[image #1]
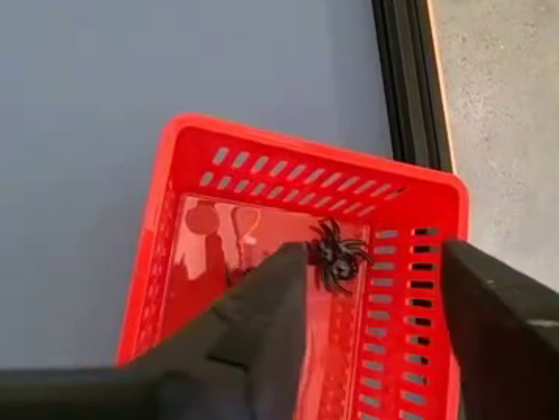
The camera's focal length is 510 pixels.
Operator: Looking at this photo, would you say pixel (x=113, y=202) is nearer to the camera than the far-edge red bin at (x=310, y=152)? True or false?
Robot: false
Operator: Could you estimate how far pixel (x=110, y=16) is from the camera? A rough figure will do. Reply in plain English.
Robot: I'd say 213 millimetres.
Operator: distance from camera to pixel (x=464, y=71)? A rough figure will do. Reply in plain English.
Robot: Somewhere near 1243 millimetres.
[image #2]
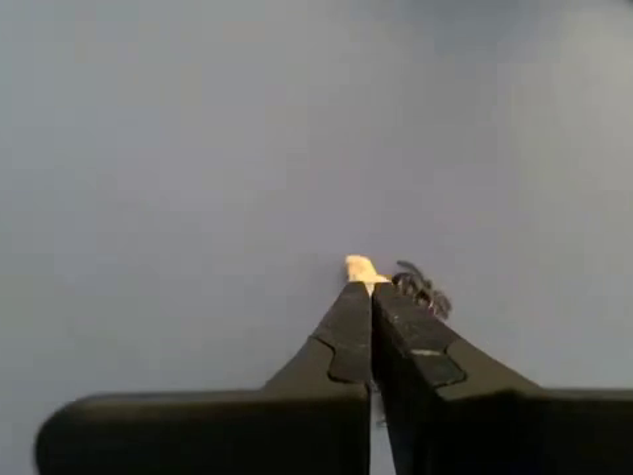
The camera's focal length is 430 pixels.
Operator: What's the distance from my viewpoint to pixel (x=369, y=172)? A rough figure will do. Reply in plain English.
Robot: Looks like 203 millimetres.
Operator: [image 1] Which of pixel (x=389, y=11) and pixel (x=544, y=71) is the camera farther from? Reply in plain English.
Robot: That's pixel (x=544, y=71).
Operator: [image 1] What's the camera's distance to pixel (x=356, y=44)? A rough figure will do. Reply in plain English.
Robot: About 248 millimetres from the camera.
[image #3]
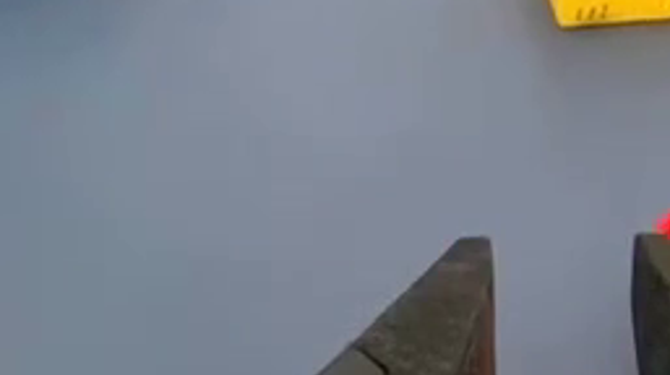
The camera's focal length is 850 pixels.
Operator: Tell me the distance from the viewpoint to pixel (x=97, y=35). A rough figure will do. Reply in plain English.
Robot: Approximately 491 millimetres.
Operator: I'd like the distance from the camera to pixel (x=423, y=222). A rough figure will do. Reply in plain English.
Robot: Close to 385 millimetres.
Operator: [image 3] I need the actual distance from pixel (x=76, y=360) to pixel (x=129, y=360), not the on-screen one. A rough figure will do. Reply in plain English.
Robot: approx 20 millimetres
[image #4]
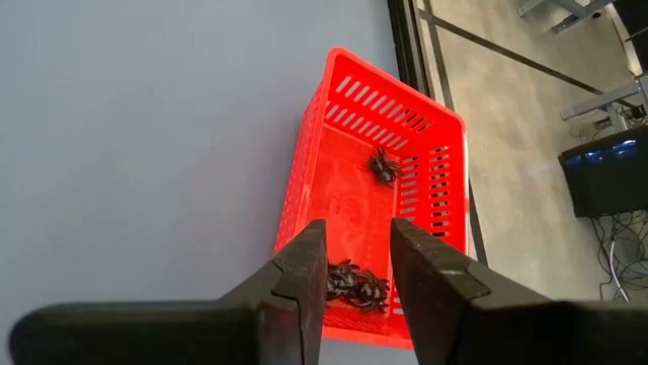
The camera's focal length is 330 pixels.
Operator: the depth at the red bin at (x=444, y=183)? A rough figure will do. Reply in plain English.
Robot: 228 millimetres, roughly.
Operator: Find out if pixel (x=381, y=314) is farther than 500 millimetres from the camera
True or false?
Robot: false
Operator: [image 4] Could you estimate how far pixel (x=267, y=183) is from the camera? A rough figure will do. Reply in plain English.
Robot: It's roughly 207 millimetres from the lens.
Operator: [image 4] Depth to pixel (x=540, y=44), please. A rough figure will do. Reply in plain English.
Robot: 2574 millimetres from the camera.
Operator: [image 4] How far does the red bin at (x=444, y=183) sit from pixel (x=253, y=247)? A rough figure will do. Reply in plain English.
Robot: It comes to 135 millimetres.
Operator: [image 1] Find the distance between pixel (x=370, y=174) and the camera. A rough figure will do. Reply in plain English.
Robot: About 182 millimetres from the camera.
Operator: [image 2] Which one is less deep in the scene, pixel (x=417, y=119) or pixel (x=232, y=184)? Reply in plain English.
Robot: Going with pixel (x=232, y=184).
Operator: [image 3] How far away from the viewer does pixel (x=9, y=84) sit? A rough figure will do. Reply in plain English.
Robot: Somewhere near 472 millimetres.
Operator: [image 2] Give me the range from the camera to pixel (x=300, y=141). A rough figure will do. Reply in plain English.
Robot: It's about 200 millimetres away.
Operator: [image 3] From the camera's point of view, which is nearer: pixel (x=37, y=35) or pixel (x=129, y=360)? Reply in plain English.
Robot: Going with pixel (x=129, y=360).
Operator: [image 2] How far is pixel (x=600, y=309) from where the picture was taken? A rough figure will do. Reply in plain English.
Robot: 203 millimetres from the camera.
